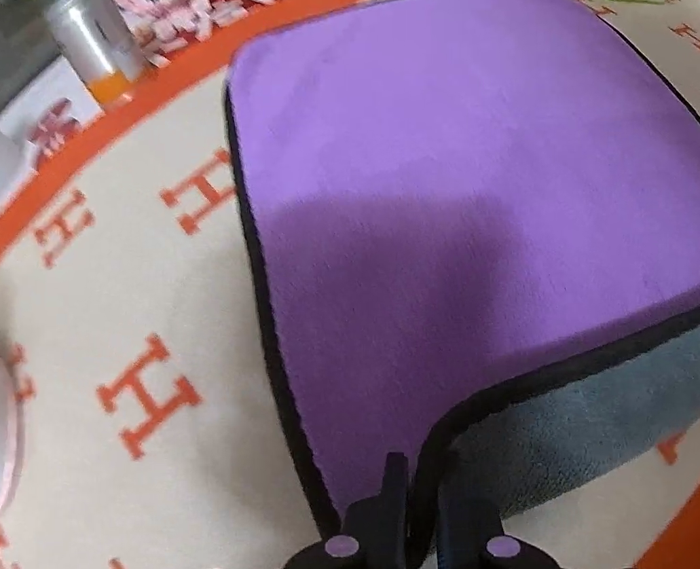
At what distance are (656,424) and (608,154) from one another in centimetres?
14.2

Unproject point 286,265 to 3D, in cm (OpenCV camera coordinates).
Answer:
(-2.8, -0.8, 18.0)

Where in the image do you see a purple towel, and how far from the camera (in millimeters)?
[483, 187], 183 millimeters

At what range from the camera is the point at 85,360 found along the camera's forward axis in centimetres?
18.6

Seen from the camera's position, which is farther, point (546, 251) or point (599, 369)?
point (546, 251)

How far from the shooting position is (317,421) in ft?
0.491

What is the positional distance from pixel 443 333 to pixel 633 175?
13.6 cm

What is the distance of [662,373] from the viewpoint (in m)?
0.123

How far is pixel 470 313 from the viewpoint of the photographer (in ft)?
0.518

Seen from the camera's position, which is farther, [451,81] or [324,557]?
[451,81]

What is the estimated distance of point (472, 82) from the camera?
21.5 centimetres

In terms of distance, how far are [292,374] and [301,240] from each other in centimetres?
6.0

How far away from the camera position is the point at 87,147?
26.9 cm

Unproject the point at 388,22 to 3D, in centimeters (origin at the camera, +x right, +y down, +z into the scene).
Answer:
(1.9, -19.0, 25.6)

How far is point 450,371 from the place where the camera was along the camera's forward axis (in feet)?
0.491

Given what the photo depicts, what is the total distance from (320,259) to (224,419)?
0.256 ft

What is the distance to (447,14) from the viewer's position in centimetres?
25.4

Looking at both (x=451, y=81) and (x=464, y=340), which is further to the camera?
(x=451, y=81)
